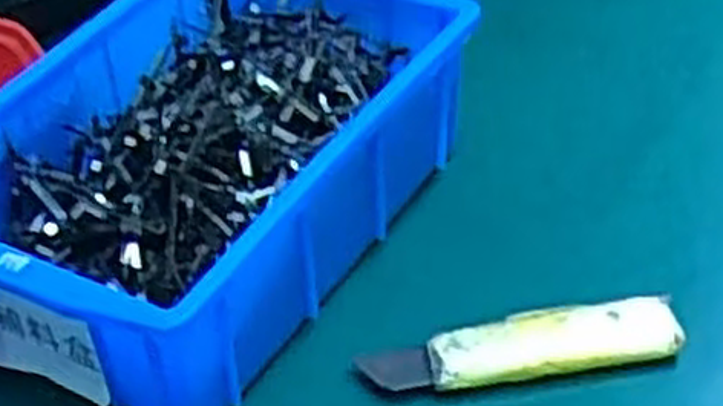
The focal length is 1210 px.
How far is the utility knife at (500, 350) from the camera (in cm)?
40.5
